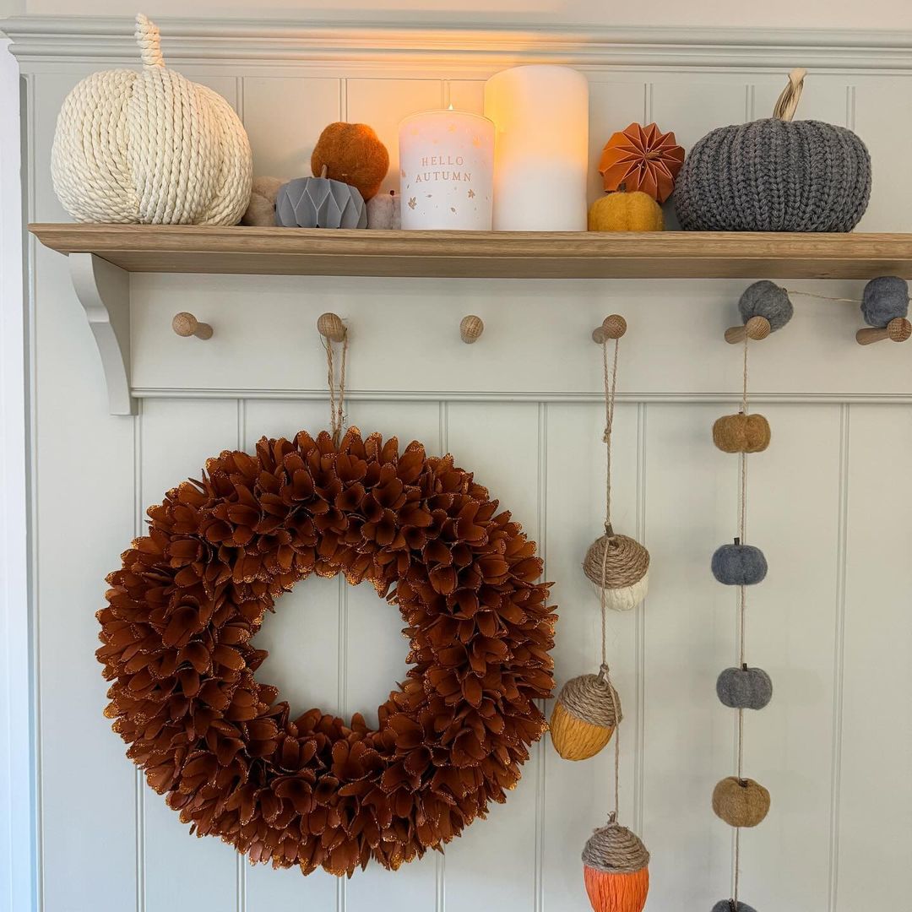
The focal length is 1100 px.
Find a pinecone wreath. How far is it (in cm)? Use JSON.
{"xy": [316, 749], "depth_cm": 95.4}
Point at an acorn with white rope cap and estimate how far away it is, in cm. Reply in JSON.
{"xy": [616, 549], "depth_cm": 95.1}
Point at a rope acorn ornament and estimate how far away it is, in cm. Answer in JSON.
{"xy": [616, 591], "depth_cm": 95.5}
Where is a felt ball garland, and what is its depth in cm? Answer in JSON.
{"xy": [743, 573], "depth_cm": 94.8}
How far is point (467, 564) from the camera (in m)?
0.927
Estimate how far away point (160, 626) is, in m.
0.915
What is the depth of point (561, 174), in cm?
91.5
